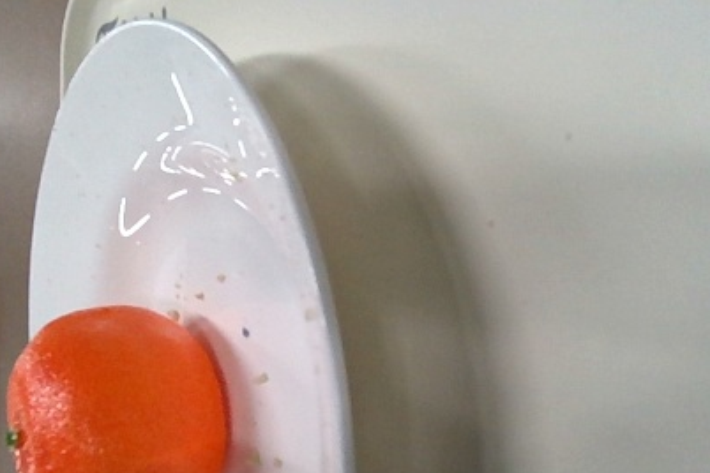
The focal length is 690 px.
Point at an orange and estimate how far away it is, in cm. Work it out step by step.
Pixel: (115, 389)
Edges: (9, 440), (225, 404)
Size in the image = √((225 − 9)² + (440 − 404)²) = 219 px
True size ≈ 6.2 cm
Distance from the camera = focal length × true size ÷ size in the image = 690 × 6.2 ÷ 219 = 19.5 cm
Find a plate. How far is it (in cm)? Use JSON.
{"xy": [170, 210], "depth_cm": 22.1}
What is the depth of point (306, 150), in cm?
18.4
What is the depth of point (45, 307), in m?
0.271
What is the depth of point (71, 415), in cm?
18.3
